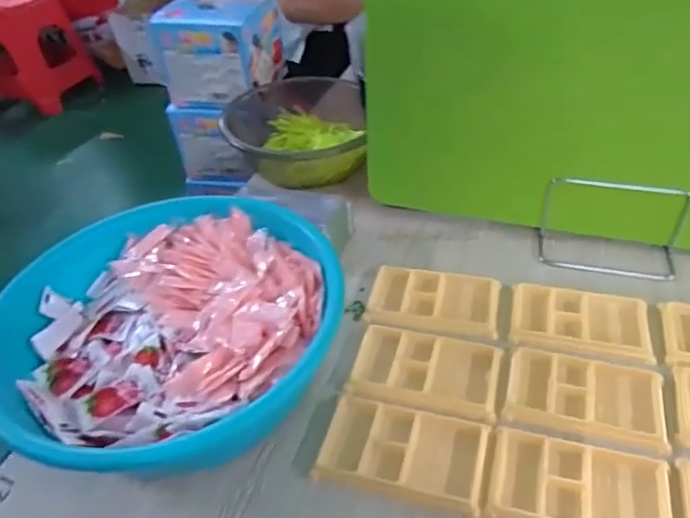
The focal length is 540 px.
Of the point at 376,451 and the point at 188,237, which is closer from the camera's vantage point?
the point at 376,451

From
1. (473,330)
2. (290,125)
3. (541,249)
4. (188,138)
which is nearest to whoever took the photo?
(473,330)

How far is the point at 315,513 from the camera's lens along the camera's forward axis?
1.384 feet

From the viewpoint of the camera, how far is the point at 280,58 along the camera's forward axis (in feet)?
3.057

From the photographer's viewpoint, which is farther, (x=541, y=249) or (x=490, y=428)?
(x=541, y=249)

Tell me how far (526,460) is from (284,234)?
300 mm

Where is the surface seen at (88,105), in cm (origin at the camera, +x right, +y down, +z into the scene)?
(-104.0, -63.3, 235.2)

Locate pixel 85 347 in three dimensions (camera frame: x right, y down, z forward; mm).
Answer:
(-220, 76, 494)

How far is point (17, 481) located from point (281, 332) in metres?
0.243

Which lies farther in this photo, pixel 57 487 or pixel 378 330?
pixel 378 330

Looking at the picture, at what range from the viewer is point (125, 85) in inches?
96.51

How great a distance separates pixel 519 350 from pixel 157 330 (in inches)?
13.01

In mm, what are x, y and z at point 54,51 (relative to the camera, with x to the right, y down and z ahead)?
(-1075, -777, 2153)

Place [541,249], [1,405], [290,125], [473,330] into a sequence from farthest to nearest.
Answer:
1. [290,125]
2. [541,249]
3. [473,330]
4. [1,405]

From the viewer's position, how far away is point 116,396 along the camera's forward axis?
0.451 metres

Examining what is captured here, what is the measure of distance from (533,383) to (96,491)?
1.233 feet

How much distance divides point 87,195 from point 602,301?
6.659 feet

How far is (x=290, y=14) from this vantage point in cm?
105.1

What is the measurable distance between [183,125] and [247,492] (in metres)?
0.631

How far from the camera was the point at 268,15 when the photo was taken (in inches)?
35.13

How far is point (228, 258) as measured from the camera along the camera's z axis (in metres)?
0.516

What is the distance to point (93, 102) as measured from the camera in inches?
93.06

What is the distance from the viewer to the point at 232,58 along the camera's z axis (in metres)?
0.833
